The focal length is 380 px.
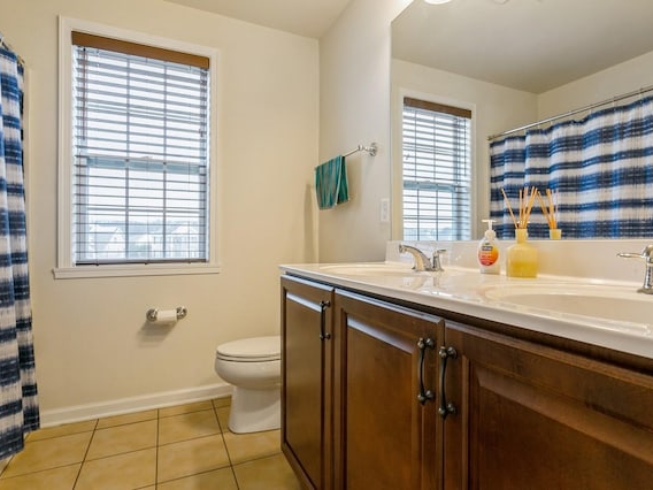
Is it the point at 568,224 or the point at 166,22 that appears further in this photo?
the point at 166,22

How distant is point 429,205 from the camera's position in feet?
5.43

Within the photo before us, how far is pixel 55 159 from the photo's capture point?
206cm

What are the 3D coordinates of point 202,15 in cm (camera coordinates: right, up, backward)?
(-76, 141, -235)

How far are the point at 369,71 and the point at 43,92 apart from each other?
1726mm

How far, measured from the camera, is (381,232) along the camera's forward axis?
77.3 inches

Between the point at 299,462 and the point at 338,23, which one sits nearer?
the point at 299,462

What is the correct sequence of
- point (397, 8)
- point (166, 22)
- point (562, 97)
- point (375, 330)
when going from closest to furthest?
point (375, 330) → point (562, 97) → point (397, 8) → point (166, 22)

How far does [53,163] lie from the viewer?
2.06m

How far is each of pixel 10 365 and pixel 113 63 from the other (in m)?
1.63

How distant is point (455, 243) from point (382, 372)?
0.77 m

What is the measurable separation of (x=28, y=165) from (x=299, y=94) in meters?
1.62

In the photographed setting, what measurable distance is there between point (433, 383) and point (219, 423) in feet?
5.60

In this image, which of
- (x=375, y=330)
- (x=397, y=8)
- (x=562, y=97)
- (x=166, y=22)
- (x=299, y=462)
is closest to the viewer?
(x=375, y=330)

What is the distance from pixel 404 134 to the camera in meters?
1.77

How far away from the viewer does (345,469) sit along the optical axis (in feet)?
3.55

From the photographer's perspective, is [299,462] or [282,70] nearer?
[299,462]

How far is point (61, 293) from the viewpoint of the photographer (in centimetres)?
208

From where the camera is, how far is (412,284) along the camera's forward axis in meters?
0.96

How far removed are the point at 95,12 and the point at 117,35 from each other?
0.49 feet

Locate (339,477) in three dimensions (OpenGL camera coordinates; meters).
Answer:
(0.04, -0.68, -1.10)

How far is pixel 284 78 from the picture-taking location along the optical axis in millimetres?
2586

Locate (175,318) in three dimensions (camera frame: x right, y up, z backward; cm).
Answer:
(-88, -43, -224)
